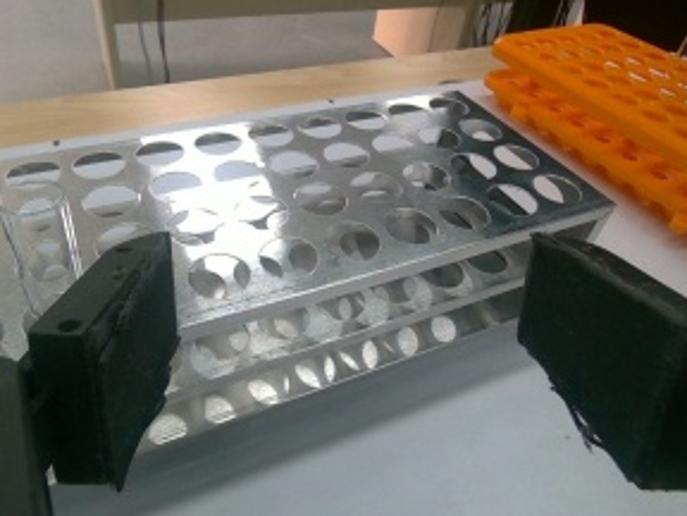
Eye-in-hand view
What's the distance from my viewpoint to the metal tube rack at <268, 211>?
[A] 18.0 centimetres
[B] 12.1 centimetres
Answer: A
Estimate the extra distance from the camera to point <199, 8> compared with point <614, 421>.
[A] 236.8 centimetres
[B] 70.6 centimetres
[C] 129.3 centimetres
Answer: C
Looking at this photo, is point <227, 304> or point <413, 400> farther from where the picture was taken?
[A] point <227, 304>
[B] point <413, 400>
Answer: B
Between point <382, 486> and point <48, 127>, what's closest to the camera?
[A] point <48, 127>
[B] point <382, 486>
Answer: B
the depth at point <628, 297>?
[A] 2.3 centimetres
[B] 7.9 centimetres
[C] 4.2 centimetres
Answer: B
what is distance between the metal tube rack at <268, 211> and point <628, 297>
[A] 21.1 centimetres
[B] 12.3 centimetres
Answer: B
